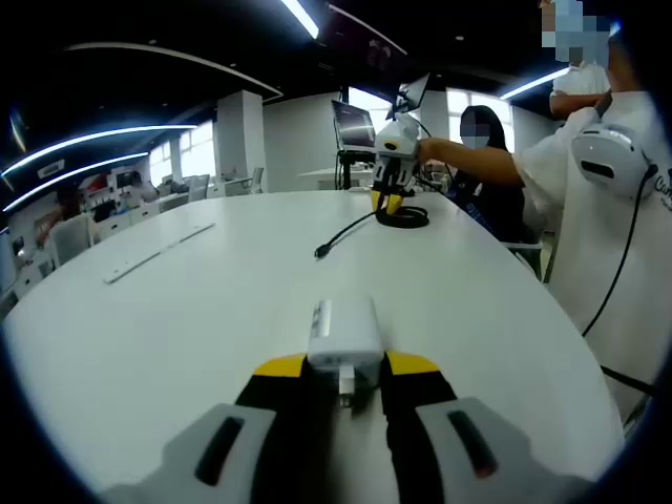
Measured from the camera, the white table seen at <189, 315> is 16.4 cm away.
Point <502, 348> is at a depth of 11.3 cm.
Out of point <357, 85> and the white charger adapter seen at <343, 334>, closest to the camera is the white charger adapter seen at <343, 334>.
Point <445, 101> has a depth from the camera of 360.0 cm.
As the crow flies, the white charger adapter seen at <343, 334> to the white table seen at <189, 315> is 15.6 cm.
A straight line from point <502, 348> to point <357, 85> would be 106.0 cm long.
Of point <182, 145> and point <271, 212>, the one with the larger depth is point <182, 145>.
The depth of point <210, 108> is 382.0 cm.
